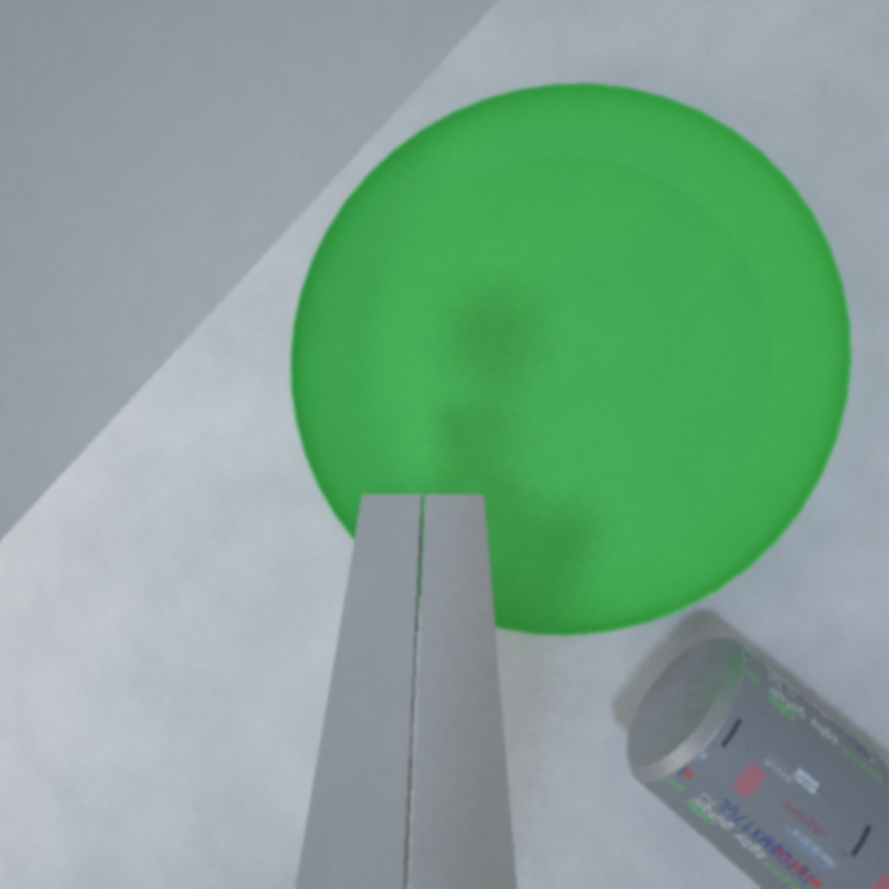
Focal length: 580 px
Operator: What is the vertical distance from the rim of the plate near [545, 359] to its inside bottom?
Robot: around 0.8 inches
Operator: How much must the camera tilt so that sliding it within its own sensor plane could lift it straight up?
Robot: around 78 degrees
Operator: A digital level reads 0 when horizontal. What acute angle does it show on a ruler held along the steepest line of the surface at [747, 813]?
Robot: around 13 degrees
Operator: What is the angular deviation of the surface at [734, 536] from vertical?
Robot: around 59 degrees
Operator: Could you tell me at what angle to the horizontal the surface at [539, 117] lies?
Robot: around 36 degrees
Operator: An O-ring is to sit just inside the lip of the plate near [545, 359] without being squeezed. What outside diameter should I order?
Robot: around 10.4 inches
